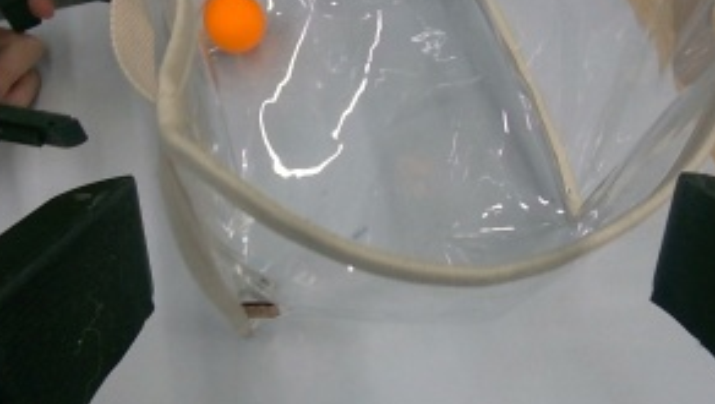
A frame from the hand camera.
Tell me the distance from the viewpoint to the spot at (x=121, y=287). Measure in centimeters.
That's 8.1 cm.
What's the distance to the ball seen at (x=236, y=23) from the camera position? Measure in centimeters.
That's 34.7 cm.
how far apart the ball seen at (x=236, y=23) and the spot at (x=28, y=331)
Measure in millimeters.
About 317 mm apart.
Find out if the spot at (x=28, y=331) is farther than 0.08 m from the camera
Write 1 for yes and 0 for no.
0
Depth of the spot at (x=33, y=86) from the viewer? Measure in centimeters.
36.3 cm.
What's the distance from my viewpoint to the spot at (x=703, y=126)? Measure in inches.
5.4 in.
